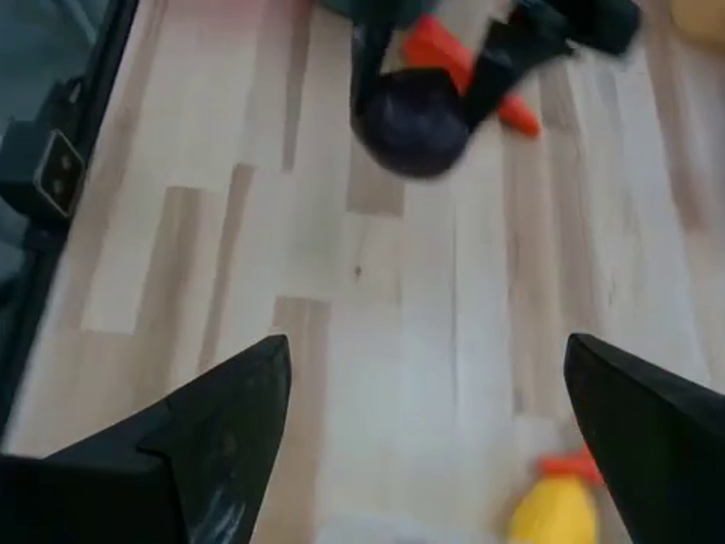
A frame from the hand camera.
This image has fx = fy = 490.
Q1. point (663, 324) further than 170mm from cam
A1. yes

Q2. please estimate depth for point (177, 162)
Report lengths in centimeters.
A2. 36.9cm

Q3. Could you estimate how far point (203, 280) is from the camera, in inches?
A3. 13.4in

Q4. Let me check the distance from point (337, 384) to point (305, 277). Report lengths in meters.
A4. 0.080m

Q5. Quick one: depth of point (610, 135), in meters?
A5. 0.462m

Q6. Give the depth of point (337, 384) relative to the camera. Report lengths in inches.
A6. 13.1in

